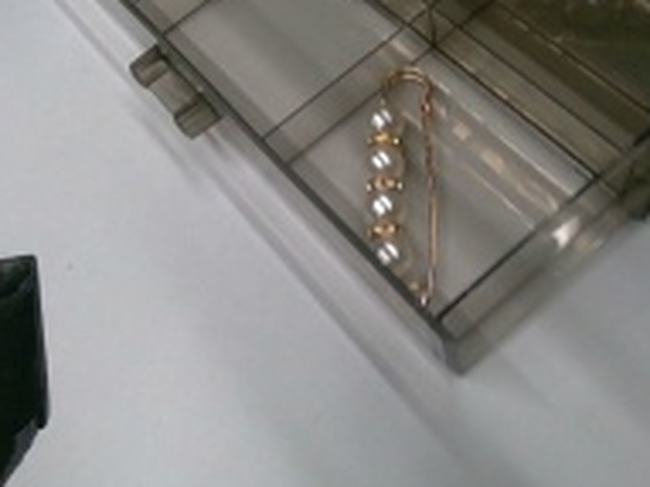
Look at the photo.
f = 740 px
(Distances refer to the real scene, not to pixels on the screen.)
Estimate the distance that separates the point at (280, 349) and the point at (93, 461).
5.6 centimetres or so.
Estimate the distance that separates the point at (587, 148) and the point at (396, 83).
5.9 centimetres or so.
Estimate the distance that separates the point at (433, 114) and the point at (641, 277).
7.3 centimetres or so.
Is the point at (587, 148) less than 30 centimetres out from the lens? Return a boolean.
True
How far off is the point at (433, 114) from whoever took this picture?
Roughly 21.7 centimetres from the viewpoint.
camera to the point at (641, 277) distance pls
I'd estimate 18.8 centimetres.
